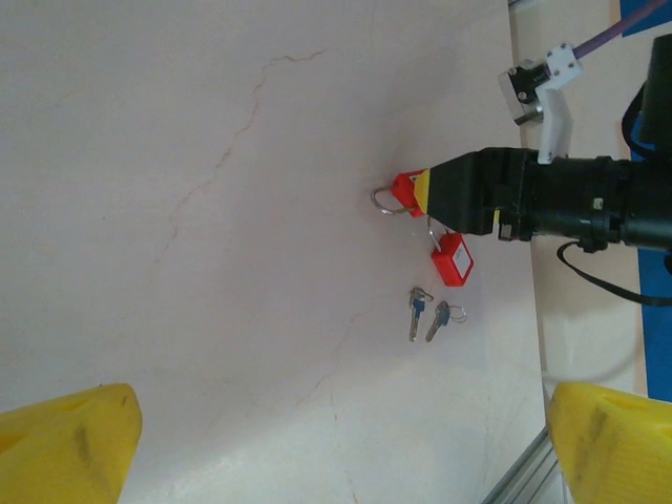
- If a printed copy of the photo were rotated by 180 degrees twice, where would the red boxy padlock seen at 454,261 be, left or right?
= right
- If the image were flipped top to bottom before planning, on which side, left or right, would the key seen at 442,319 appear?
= right
